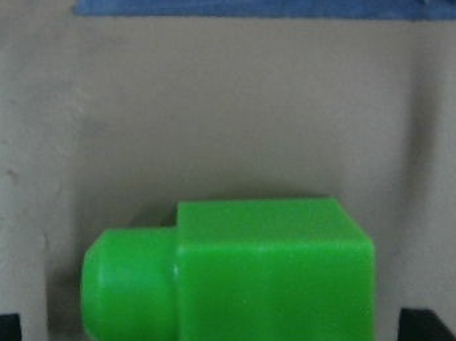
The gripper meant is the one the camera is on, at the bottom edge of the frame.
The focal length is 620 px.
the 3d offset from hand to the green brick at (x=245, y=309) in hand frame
0 cm right, 2 cm up, 4 cm back
